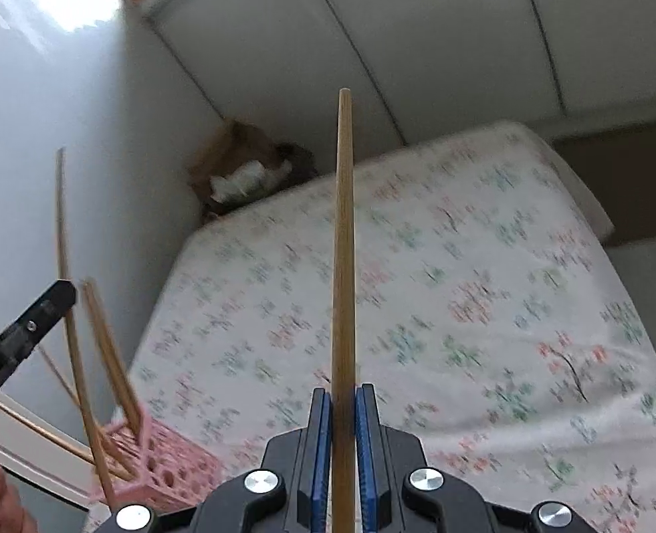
### Need the farther of the pink slotted utensil holder at pixel column 177, row 471 and the point at column 158, row 172 from the camera.
Options: the pink slotted utensil holder at pixel column 177, row 471 | the point at column 158, row 172
the point at column 158, row 172

### What distance is the flowered cloth at pixel column 518, row 328 from the camera at?
Options: 1078 mm | 157 mm | 568 mm | 299 mm
299 mm

### Need the farther of the point at column 277, row 214 and the point at column 150, row 362 from the camera.
Options: the point at column 277, row 214 | the point at column 150, row 362
the point at column 277, row 214

### How much further from the lens than the point at column 566, row 471 is the point at column 649, row 190?
Options: 851 mm | 445 mm
445 mm

### Tell me the distance from the viewpoint to the point at column 133, row 6.
Options: 778 mm | 1519 mm
778 mm

### If I'm looking through this camera, how far away is the point at column 638, row 93?
Options: 433 mm | 271 mm | 1107 mm | 692 mm
692 mm

### How far is it from the pink slotted utensil holder at pixel column 177, row 471 over to the point at column 638, row 93?
Options: 562 mm | 1096 mm | 4174 mm | 2139 mm
1096 mm

